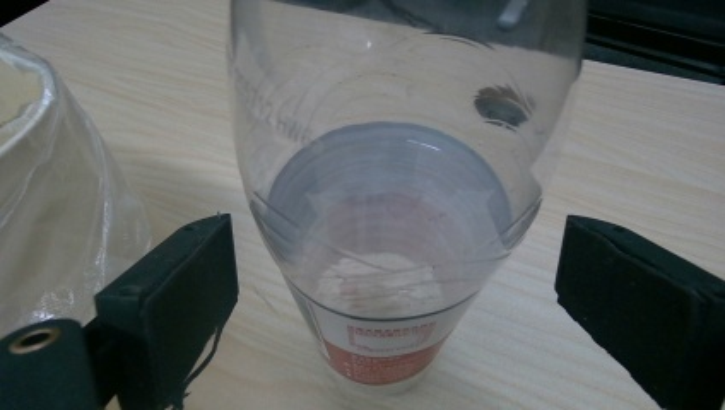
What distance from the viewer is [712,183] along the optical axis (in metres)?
0.250

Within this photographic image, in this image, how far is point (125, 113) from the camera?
323 mm

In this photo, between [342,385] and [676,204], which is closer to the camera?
[342,385]

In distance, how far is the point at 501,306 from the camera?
0.209m

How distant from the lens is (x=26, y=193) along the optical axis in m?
0.097

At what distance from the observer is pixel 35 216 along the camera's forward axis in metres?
0.100

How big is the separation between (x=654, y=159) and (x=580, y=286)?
0.240 metres

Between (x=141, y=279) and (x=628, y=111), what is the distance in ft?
1.144

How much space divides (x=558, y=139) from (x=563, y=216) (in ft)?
0.220

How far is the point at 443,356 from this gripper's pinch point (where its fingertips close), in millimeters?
115

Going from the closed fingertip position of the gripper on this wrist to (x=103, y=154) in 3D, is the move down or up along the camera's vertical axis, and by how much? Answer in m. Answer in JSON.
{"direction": "up", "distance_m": 0.022}

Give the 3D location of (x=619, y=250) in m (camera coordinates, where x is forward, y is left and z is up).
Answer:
(0.078, -0.054, -0.010)

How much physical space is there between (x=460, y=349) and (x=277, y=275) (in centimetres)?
11.3

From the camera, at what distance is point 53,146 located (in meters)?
0.101

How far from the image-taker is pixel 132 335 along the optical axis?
0.198 feet

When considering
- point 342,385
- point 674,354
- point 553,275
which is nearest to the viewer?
point 674,354

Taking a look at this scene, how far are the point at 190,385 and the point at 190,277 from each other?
15.5cm

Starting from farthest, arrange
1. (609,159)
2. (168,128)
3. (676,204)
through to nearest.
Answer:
(168,128), (609,159), (676,204)

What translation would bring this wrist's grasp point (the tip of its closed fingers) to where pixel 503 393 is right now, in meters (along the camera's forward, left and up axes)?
(0.071, -0.062, -0.088)

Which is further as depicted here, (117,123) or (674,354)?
(117,123)

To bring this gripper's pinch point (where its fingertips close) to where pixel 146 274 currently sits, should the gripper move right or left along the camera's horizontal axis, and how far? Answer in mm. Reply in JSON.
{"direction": "left", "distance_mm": 48}

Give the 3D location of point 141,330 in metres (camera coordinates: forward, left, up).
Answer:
(0.060, 0.036, -0.021)

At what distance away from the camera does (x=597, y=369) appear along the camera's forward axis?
0.615 feet

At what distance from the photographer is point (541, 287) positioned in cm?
21.3

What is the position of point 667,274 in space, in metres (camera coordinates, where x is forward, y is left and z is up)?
(0.067, -0.056, -0.013)

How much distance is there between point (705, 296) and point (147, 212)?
11.26 inches

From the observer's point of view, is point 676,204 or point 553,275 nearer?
point 553,275
